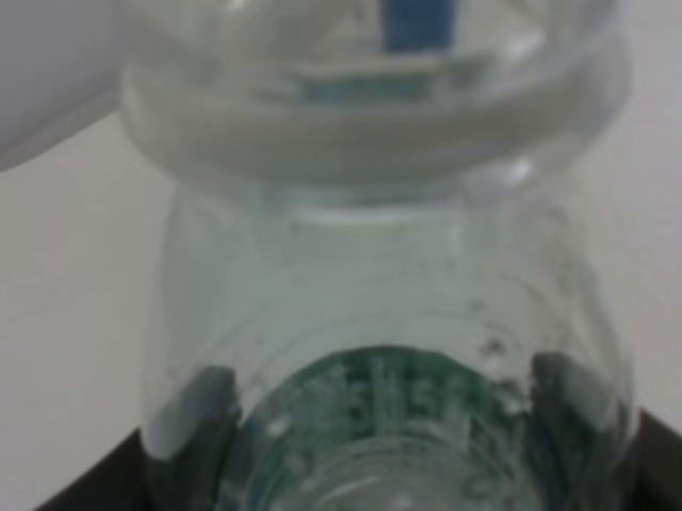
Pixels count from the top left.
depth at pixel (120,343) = 199 millimetres
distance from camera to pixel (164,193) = 265 millimetres
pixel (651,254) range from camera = 210 millimetres
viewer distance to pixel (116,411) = 180 millimetres
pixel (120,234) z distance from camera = 242 millimetres
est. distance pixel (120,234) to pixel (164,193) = 30 millimetres
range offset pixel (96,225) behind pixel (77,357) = 51 millimetres
